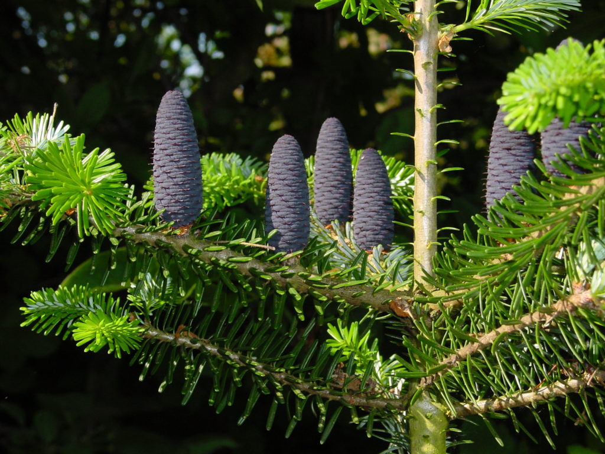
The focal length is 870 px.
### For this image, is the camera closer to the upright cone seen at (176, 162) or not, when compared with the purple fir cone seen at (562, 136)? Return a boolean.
false

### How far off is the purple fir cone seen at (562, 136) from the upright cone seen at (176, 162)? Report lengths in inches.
~10.1 inches

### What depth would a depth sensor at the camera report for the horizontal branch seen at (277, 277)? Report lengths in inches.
~24.5 inches

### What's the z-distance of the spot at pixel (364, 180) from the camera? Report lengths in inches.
~26.5 inches

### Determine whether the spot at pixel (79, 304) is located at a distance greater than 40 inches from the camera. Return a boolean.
false

